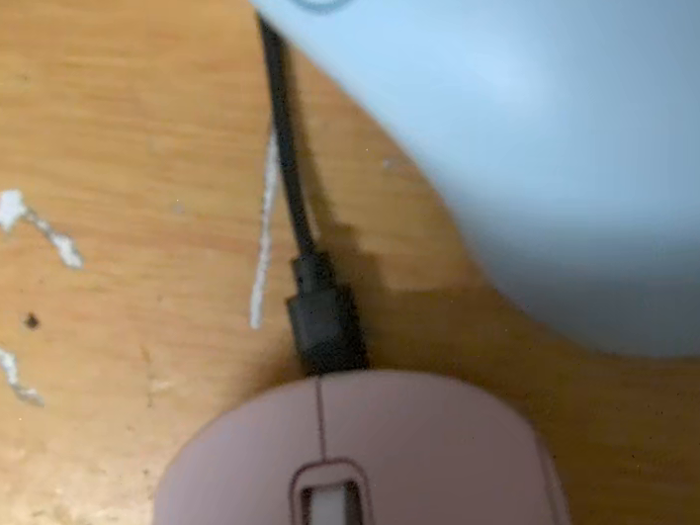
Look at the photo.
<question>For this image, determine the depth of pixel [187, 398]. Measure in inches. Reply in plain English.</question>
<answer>Roughly 4.1 inches from the viewpoint.</answer>
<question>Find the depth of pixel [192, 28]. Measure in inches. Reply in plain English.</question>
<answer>Around 4.0 inches.</answer>
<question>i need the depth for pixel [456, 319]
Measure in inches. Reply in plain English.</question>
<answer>The camera is 3.9 inches from pixel [456, 319].</answer>
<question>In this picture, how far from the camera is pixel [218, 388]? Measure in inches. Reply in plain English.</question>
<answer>About 4.1 inches from the camera.</answer>
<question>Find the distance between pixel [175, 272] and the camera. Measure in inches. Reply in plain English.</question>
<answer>Looks like 4.1 inches.</answer>
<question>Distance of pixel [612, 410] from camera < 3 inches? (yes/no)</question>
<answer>No</answer>
